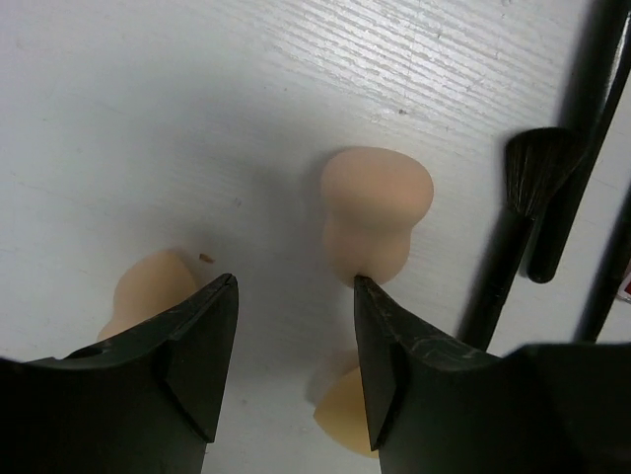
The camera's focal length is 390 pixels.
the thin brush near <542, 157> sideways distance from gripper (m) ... right 0.089
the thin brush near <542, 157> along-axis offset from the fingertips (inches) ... 1.1
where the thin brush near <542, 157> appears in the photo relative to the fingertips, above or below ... above
